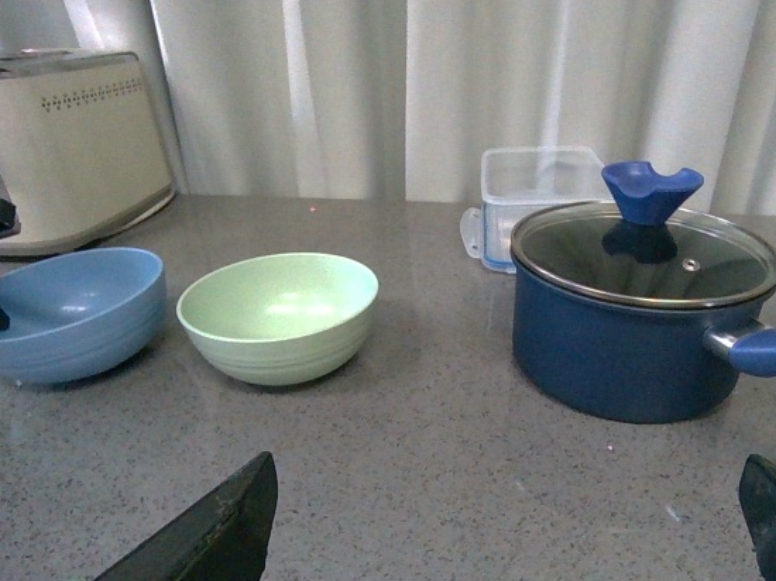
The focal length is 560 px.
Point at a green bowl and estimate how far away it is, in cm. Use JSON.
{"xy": [284, 317], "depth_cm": 44.1}
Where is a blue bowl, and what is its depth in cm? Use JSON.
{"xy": [74, 325], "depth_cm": 34.1}
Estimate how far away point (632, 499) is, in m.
0.30
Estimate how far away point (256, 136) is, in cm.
75.2
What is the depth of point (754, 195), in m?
0.72
